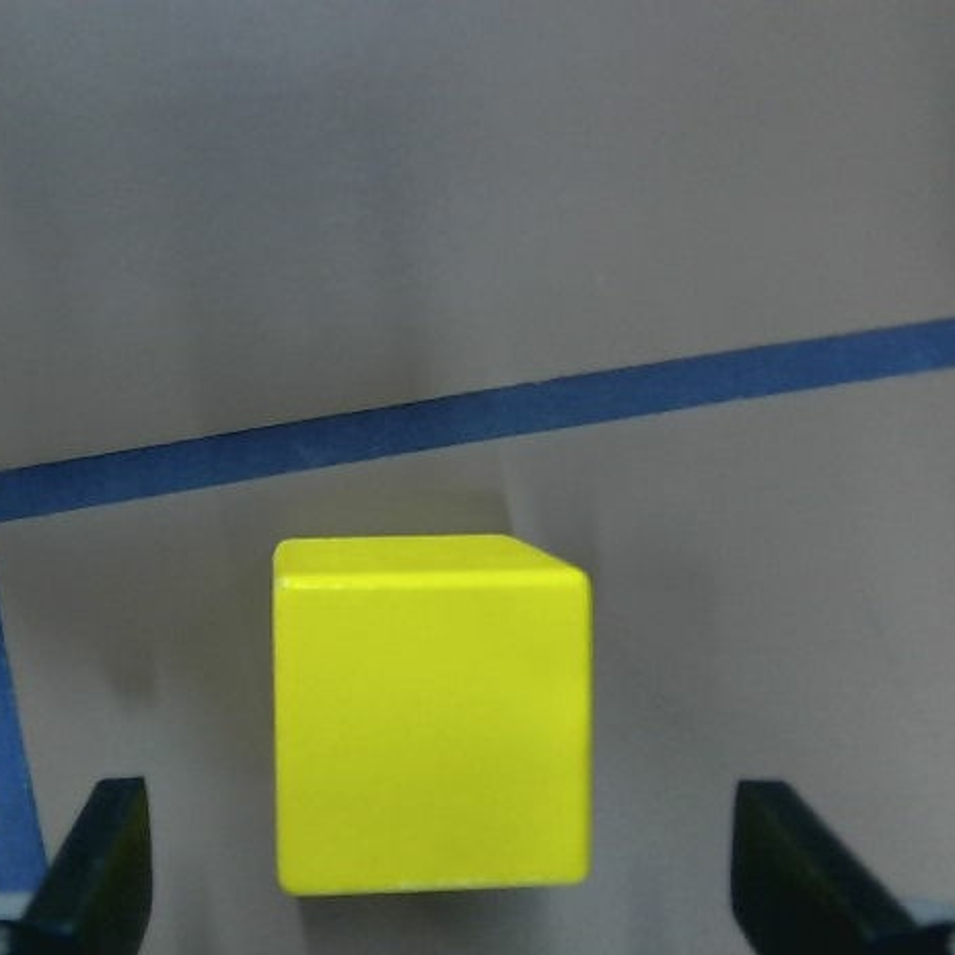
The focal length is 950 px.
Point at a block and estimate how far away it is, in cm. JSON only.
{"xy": [433, 711], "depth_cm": 14.4}
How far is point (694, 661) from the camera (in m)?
0.20
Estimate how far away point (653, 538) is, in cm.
19.3
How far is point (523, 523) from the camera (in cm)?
19.1
